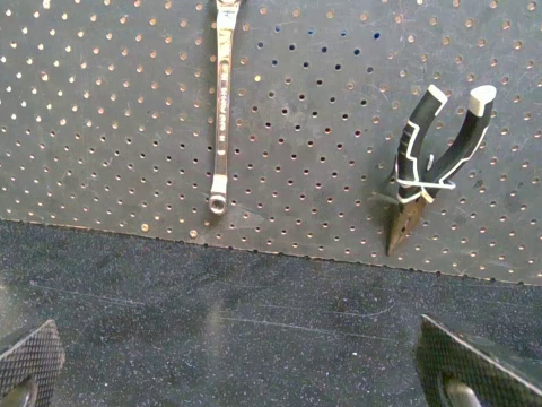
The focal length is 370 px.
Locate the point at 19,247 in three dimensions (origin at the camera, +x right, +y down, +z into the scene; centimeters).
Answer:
(-25.3, 4.4, 34.1)

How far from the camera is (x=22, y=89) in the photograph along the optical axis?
1.045 feet

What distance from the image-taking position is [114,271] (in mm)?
329

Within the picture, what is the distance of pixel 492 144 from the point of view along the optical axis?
1.078 feet

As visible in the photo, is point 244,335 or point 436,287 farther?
point 436,287

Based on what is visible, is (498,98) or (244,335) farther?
(498,98)

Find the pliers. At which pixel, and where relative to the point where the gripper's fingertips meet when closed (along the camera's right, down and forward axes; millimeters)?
(457, 150), offset (150, -75, 196)

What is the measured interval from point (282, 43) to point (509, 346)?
30.3 centimetres

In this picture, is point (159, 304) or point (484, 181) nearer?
point (159, 304)

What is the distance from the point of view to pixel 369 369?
10.84 inches

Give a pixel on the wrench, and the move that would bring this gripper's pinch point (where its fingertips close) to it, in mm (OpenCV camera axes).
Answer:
(223,102), offset (-30, -123, 215)

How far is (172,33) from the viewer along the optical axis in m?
0.298

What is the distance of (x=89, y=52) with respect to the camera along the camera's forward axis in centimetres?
30.4

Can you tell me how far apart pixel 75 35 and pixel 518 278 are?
1.541 ft

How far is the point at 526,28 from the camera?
29.4 cm

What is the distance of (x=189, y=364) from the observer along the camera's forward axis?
0.844ft

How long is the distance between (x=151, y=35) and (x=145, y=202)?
157mm

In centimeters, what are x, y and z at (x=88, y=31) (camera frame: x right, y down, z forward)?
(-15.7, -14.9, 29.8)

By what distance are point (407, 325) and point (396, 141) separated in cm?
15.5
